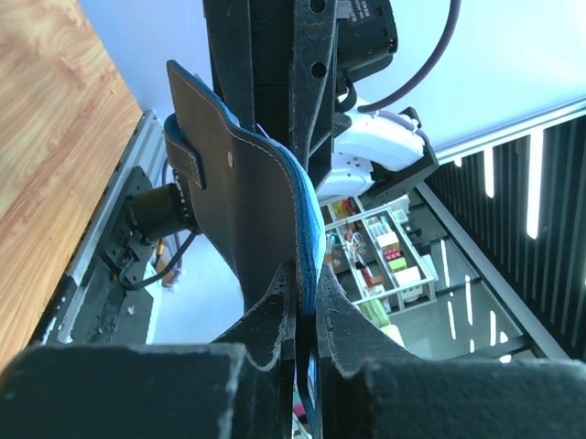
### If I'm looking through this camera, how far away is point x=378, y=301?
About 4.590 m.

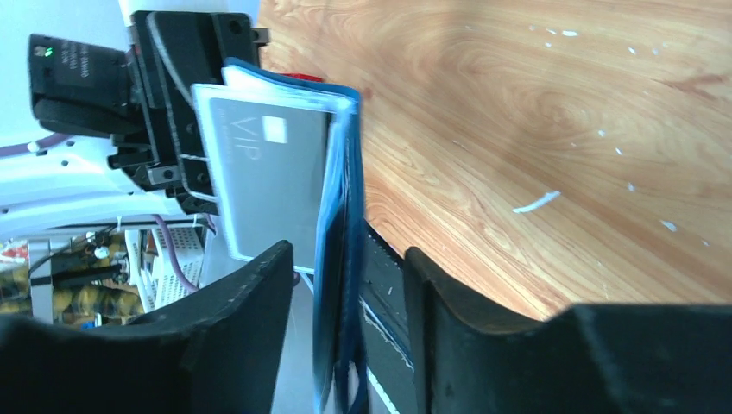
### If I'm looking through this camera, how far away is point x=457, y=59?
About 0.290 m.

